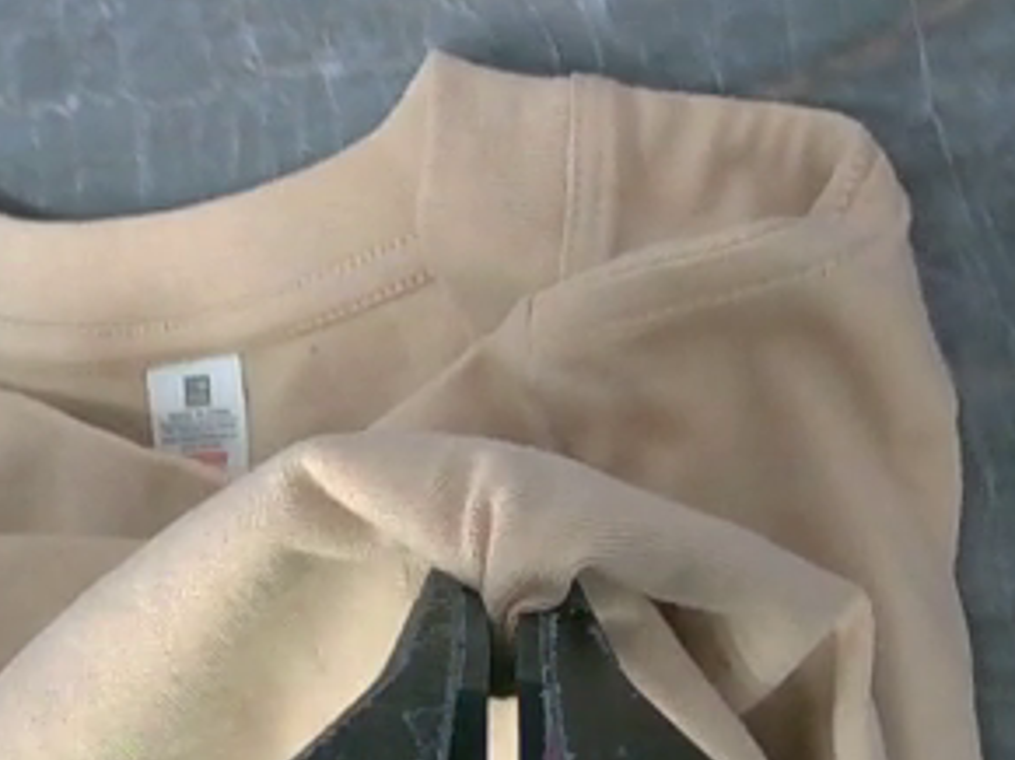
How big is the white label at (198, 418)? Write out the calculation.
Actual size ~ 1.9 cm
Edge pixels: (192, 363), (204, 460)
Apparent size = sqrt((204 - 192)**2 + (460 - 363)**2) = 98 px
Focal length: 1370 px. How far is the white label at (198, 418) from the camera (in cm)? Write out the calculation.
Depth = focal length * actual size / apparent size = 1370 * 1.9 / 98 = 26.6 cm
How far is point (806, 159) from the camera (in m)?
0.204
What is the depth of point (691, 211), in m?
0.213
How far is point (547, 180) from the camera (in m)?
0.223
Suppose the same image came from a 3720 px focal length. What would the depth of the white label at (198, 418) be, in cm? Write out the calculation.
Depth = focal length * actual size / apparent size = 3720 * 1.9 / 98 = 72.1 cm
